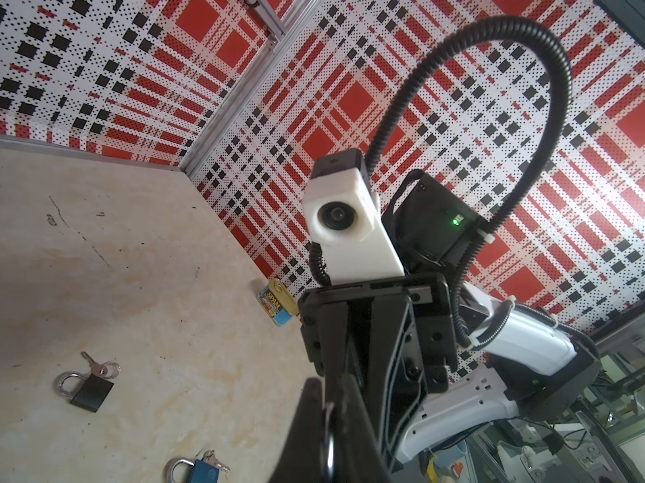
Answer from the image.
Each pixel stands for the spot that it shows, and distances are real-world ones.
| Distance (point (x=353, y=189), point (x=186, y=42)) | 651 mm. |
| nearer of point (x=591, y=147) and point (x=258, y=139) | Point (x=591, y=147). |
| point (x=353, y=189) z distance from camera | 138 mm. |
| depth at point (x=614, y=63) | 537 mm. |
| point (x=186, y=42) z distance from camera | 581 mm. |
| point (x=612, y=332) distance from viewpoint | 583 mm. |
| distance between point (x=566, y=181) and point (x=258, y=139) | 769 mm. |
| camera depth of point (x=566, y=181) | 587 mm. |
